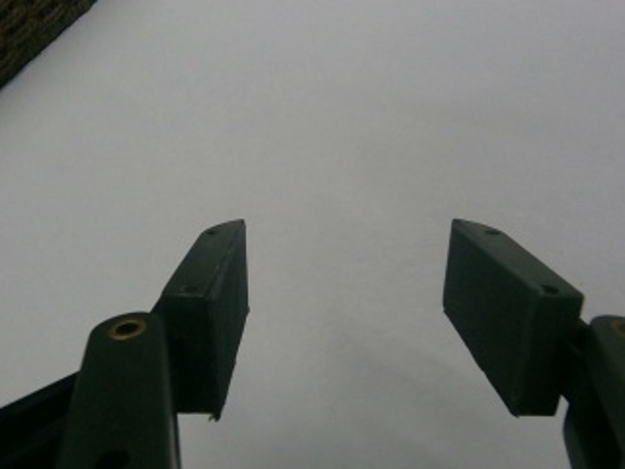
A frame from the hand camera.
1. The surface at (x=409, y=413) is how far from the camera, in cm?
Roughly 15.1 cm
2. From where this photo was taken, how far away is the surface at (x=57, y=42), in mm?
Roughly 325 mm
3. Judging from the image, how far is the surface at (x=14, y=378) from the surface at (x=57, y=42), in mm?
Roughly 258 mm
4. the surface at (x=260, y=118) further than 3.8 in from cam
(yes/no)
Yes
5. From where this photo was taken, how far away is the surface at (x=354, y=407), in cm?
Roughly 15.7 cm
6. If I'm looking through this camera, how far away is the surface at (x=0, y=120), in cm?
Roughly 30.0 cm
